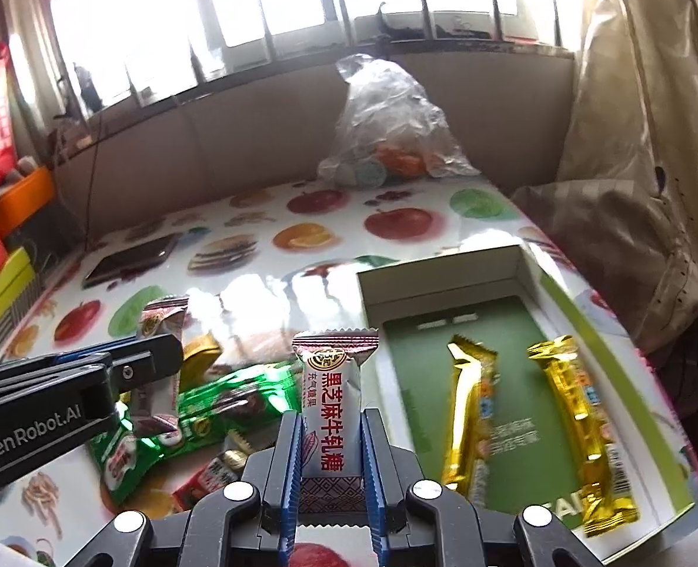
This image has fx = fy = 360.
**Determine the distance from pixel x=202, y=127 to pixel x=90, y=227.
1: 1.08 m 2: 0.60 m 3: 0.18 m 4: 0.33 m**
4

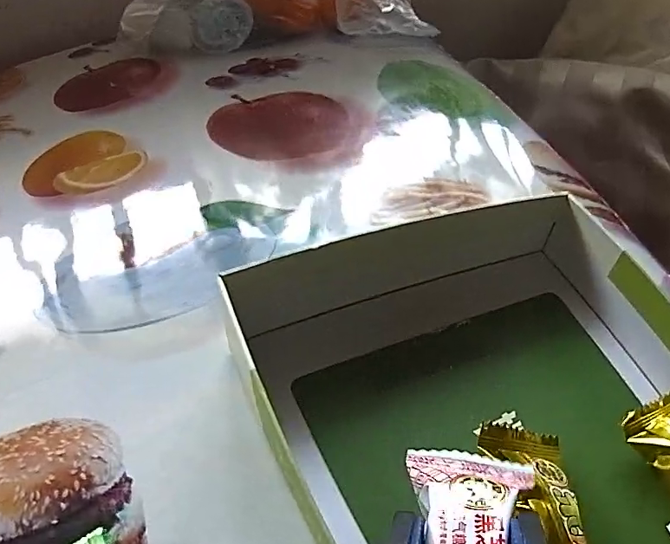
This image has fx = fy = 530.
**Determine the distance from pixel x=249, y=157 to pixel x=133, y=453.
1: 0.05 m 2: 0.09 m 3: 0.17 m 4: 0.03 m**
3

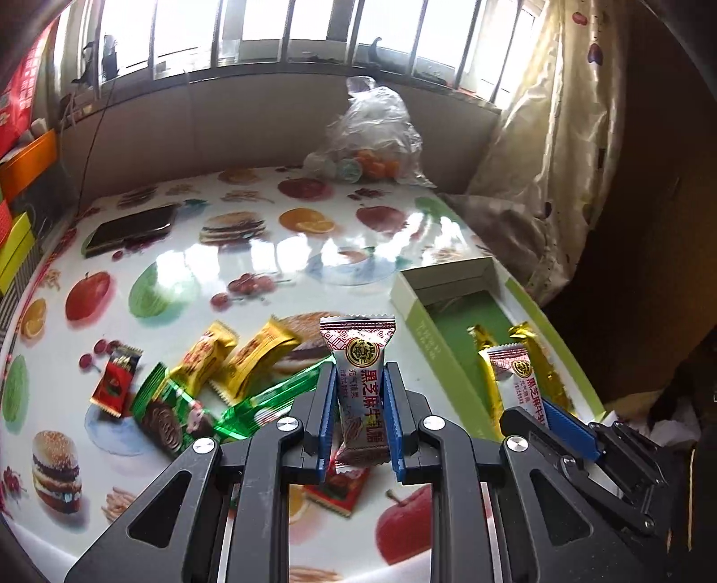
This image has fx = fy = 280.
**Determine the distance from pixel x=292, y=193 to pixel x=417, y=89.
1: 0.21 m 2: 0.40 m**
2

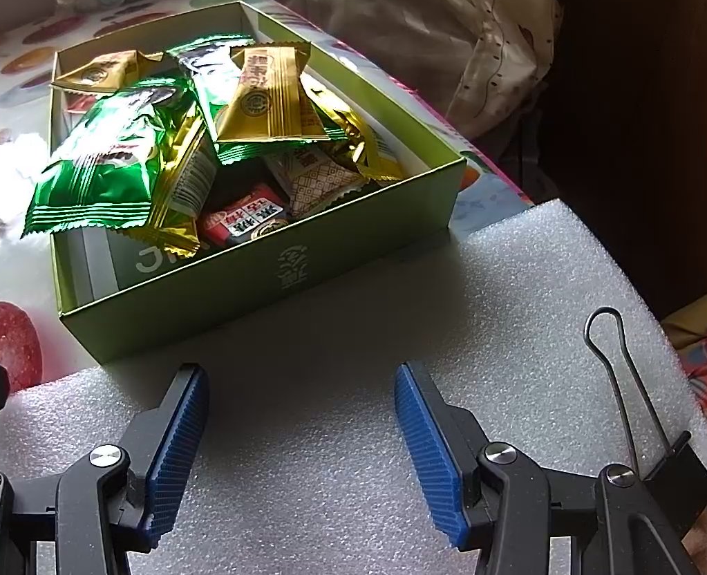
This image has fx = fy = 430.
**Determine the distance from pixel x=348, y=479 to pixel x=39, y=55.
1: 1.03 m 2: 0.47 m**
2

